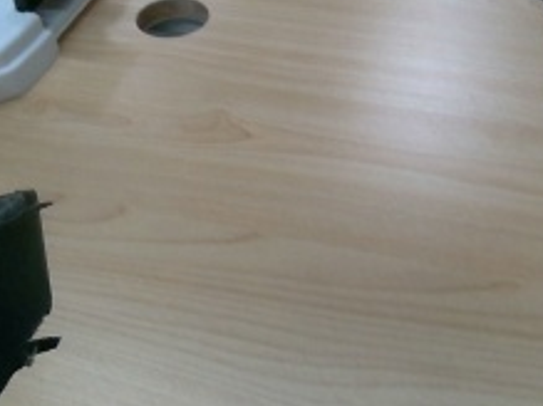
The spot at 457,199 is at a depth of 25.9 centimeters.
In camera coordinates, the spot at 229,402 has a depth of 20.1 centimeters.
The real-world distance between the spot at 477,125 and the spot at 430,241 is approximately 8.6 centimeters.
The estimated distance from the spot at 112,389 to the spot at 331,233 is 11.2 centimeters.
